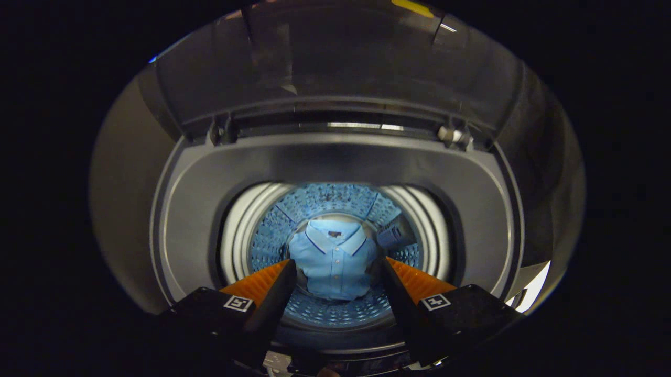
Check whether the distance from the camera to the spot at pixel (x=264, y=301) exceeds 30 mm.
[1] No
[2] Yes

2

